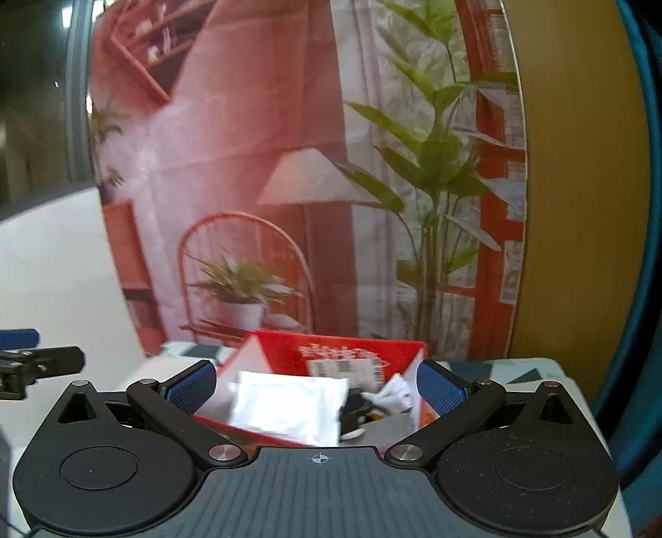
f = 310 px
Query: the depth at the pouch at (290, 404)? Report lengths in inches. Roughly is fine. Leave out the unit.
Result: 16
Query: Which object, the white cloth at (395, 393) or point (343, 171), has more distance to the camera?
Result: point (343, 171)
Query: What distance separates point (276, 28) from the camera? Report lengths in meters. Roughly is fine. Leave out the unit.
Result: 0.53
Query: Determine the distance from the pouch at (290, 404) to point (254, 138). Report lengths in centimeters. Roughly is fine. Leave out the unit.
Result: 58
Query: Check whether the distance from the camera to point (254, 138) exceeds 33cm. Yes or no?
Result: Yes
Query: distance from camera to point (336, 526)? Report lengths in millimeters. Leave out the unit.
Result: 38
